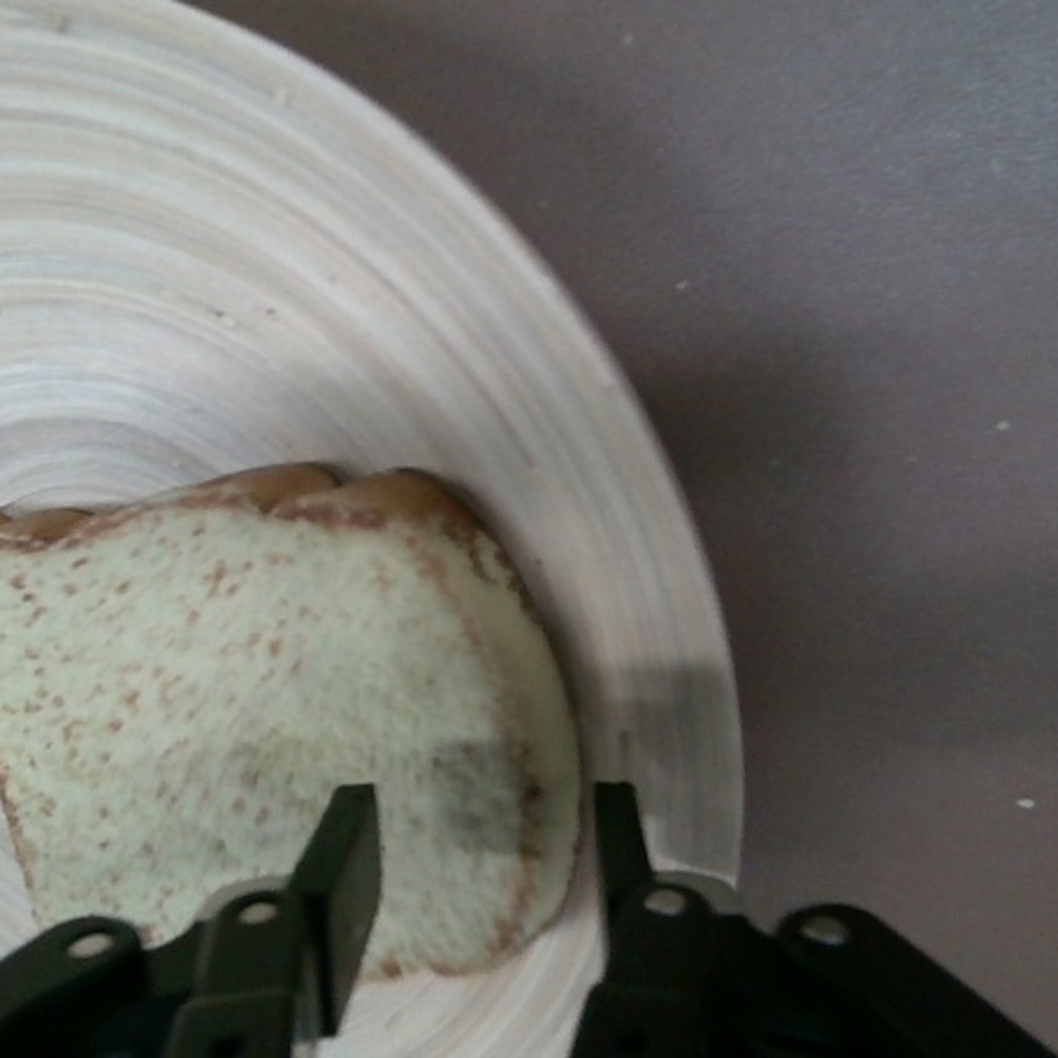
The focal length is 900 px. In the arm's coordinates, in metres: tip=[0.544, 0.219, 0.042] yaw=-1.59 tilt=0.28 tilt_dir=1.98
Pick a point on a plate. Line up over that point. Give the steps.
Plate: at (121, 256)
Going straight down, the gripper lands at: (493, 811)
Gap right in the image: about -0.079 m
Gap up in the image: about 0.104 m
Image right, in the arm's axes = (cos(yaw), sin(yaw)) = (cos(-1.59), sin(-1.59)) = (-0.019, -1.000)
Image up, in the arm's axes = (-sin(yaw), cos(yaw)) = (1.000, -0.019)
Move = gap right * image right + gap up * image up = -0.079 * (-0.019, -1.000) + 0.104 * (1.000, -0.019) = (0.106, 0.077) m
New position = tip + move = (0.544, 0.219) + (0.106, 0.077) = (0.650, 0.296) m
Distance to move = sqrt(0.106^2 + 0.077^2) = 0.131 m
Lined up already (within 0.02 m)? 0.131 >= 0.02, so no
